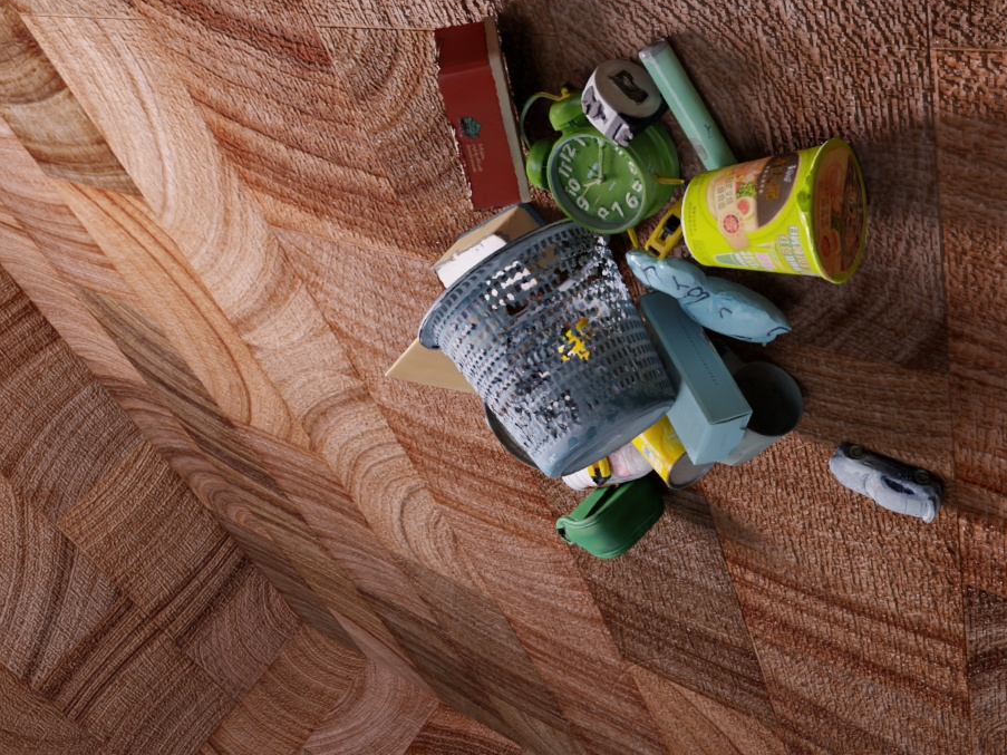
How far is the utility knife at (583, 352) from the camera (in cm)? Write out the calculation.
Edges: (574, 321), (598, 486)
Actual size across the line of sight ~ 20.7 cm
Apparent size = sqrt((598 - 574)**2 + (486 - 321)**2) = 167 px
Focal length ~ 1020 px
Distance from the camera = focal length * actual size / apparent size = 1020 * 20.7 / 167 = 126.4 cm
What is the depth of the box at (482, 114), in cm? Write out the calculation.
Edges: (461, 25), (498, 207)
Actual size across the line of sight ~ 17.6 cm
Apparent size = sqrt((498 - 461)**2 + (207 - 25)**2) = 186 px
Distance from the camera = focal length * actual size / apparent size = 1020 * 17.6 / 186 = 96.5 cm
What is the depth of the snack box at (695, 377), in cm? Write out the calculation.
Edges: (642, 295), (731, 451)
Actual size across the line of sight ~ 18.4 cm
Apparent size = sqrt((731 - 642)**2 + (451 - 295)**2) = 180 px
Distance from the camera = focal length * actual size / apparent size = 1020 * 18.4 / 180 = 104.3 cm
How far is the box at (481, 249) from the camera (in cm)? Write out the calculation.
Edges: (435, 275), (536, 208)
Actual size across the line of sight ~ 13.8 cm
Apparent size = sqrt((536 - 435)**2 + (275 - 208)**2) = 121 px
Distance from the camera = focal length * actual size / apparent size = 1020 * 13.8 / 121 = 116.3 cm
